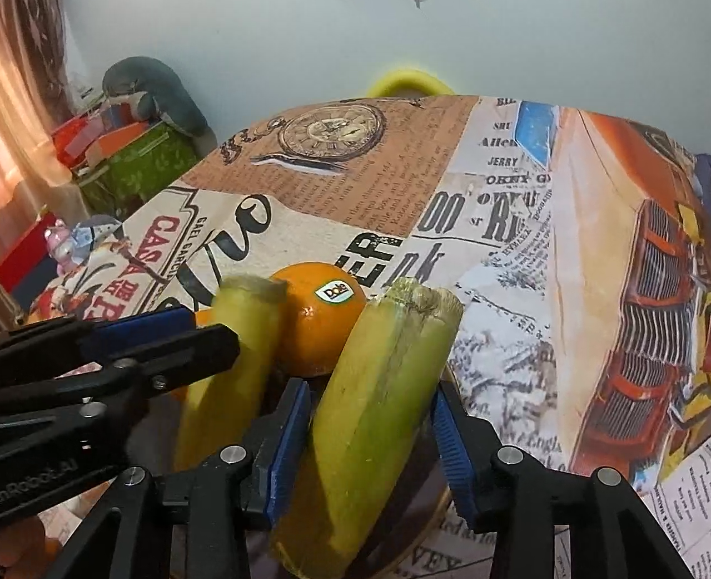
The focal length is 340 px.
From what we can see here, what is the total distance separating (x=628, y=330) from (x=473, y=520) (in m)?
0.17

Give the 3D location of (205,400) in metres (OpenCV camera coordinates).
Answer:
(-0.063, 0.045, 0.130)

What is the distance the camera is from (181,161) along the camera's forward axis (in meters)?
1.31

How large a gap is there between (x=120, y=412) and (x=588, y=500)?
0.377ft

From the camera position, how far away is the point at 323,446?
0.305 ft

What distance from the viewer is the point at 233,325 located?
14.2 cm

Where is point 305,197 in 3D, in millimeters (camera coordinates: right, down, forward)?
(-50, -91, 332)

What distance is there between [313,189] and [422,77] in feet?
2.83

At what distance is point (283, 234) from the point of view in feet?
1.00

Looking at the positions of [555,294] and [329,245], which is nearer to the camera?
[555,294]

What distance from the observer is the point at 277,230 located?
0.31m

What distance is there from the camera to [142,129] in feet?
3.68

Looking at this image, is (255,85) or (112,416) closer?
(112,416)

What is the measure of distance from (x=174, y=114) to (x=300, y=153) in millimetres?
1195

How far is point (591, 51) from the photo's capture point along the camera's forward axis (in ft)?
2.20

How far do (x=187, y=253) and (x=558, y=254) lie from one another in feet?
1.09

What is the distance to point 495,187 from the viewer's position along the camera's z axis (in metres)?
0.29

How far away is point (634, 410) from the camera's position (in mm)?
124

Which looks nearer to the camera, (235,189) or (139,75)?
(235,189)

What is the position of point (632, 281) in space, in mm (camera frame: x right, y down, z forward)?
(192, -8, 182)

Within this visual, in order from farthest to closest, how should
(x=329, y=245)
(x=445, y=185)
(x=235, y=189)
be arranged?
(x=235, y=189) > (x=445, y=185) > (x=329, y=245)

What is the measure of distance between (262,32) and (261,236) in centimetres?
112.0

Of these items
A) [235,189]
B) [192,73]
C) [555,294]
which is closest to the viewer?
[555,294]
